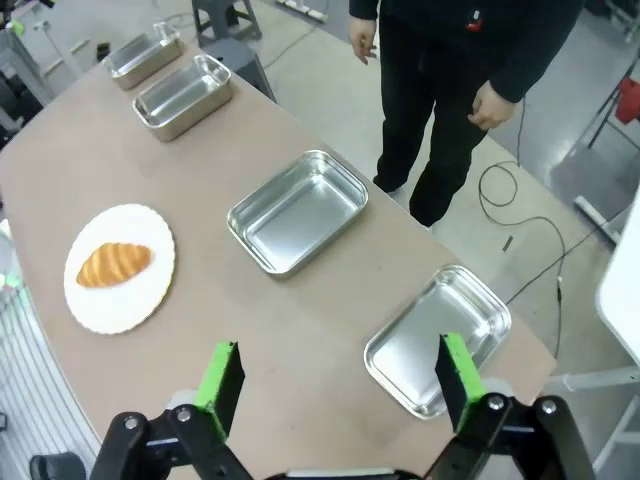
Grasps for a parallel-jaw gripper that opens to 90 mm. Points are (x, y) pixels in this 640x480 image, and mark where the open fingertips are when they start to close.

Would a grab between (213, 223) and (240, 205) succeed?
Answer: No

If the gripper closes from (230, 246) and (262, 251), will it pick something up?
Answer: No

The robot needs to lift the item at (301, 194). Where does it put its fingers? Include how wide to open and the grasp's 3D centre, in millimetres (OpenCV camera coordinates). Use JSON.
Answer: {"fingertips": [[234, 260], [258, 237]], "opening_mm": 48, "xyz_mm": [-107, 3, 514]}

